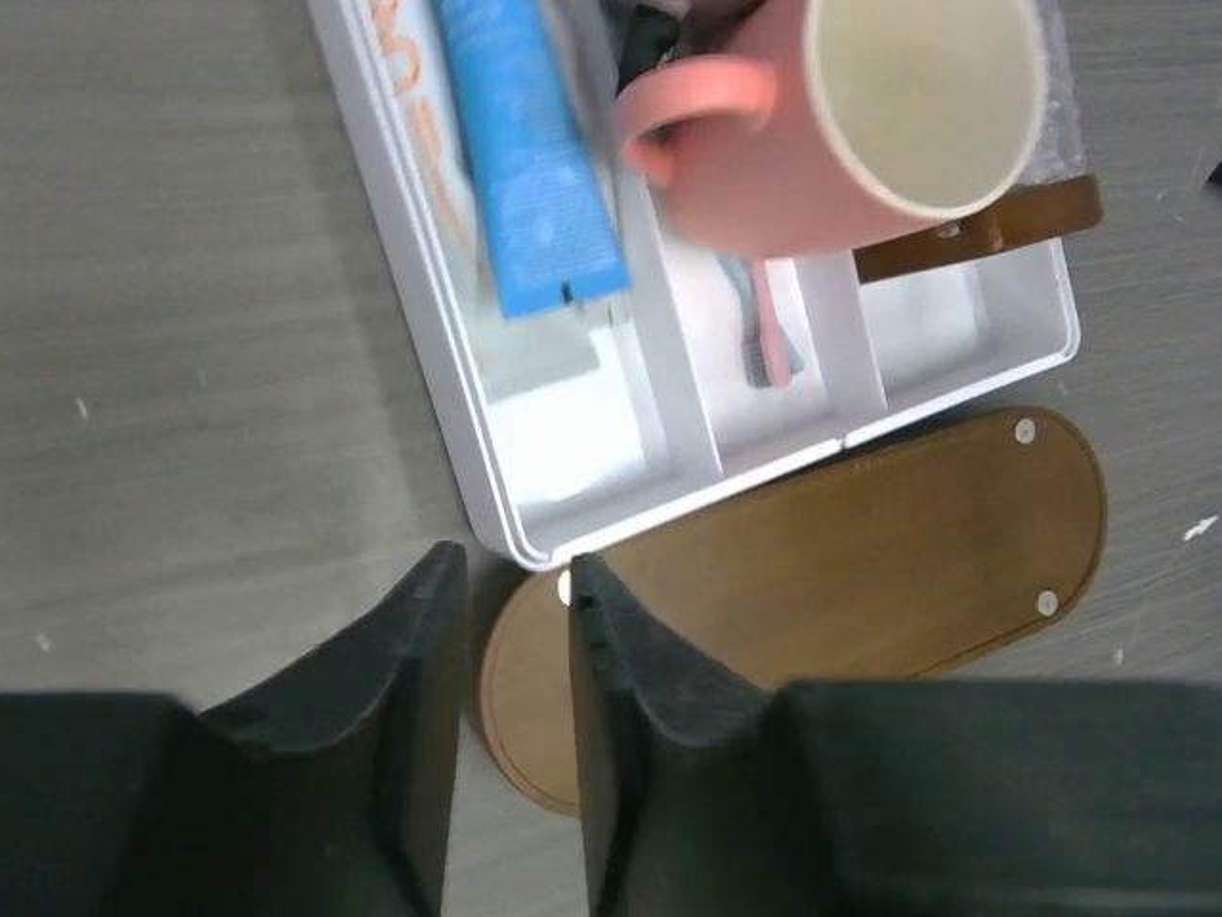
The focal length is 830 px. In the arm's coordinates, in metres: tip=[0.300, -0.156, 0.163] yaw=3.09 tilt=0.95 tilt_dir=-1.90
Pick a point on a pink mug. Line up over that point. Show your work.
Pink mug: at (852, 123)
Where the gripper would land: (366, 526)
Gap right in the image ≈ 0.114 m
Gap up in the image ≈ 0.115 m
Image right, in the arm's axes = (cos(yaw), sin(yaw)) = (cos(3.09), sin(3.09)) = (-0.999, 0.052)
Image up, in the arm's axes = (-sin(yaw), cos(yaw)) = (-0.052, -0.999)
Move = gap right × image right + gap up × image up = 0.114 × (-0.999, 0.052) + 0.115 × (-0.052, -0.999) = (-0.120, -0.109) m
Target = tip + move = (0.300, -0.156) + (-0.120, -0.109) = (0.180, -0.265) m
Distance to move = √((-0.120)² + (-0.109)²) = 0.162 m
Lined up already (within 0.02 m)? 0.162 ≥ 0.02, so no
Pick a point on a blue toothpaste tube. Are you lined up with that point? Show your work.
Blue toothpaste tube: at (560, 266)
Where the gripper would land: (366, 526)
Gap right in the image ≈ 0.051 m
Gap up in the image ≈ 0.083 m
Image right, in the arm's axes = (cos(yaw), sin(yaw)) = (cos(3.09), sin(3.09)) = (-0.999, 0.052)
Image up, in the arm's axes = (-sin(yaw), cos(yaw)) = (-0.052, -0.999)
Move = gap right × image right + gap up × image up = 0.051 × (-0.999, 0.052) + 0.083 × (-0.052, -0.999) = (-0.055, -0.080) m
Target = tip + move = (0.300, -0.156) + (-0.055, -0.080) = (0.245, -0.236) m
Distance to move = √((-0.055)² + (-0.080)²) = 0.097 m
Lined up (within 0.02 m)? 0.097 ≥ 0.02, so no
